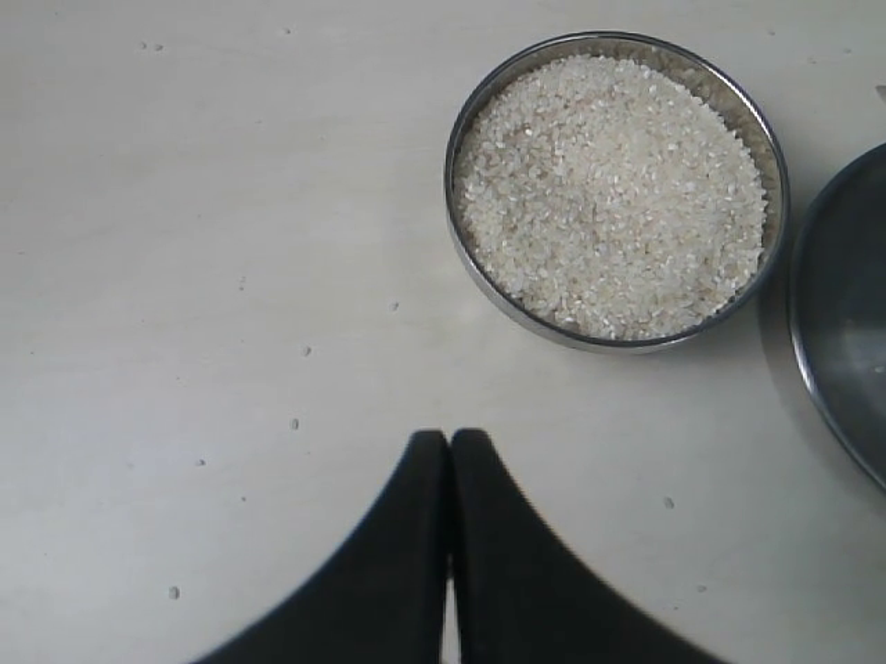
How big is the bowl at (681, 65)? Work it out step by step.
True size: about 13.8 cm
Opposite edges: (445, 192), (788, 192)
Size in pixels = 788 - 445 = 343 px
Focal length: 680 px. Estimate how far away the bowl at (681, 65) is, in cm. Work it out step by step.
Depth = focal length * true size / size in pixels = 680 * 13.8 / 343 = 27.4 cm
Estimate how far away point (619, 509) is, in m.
0.30
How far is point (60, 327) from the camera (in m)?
0.32
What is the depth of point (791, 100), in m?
0.36
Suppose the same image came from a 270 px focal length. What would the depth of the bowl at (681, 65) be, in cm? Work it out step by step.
Depth = focal length * true size / size in pixels = 270 * 13.8 / 343 = 10.9 cm
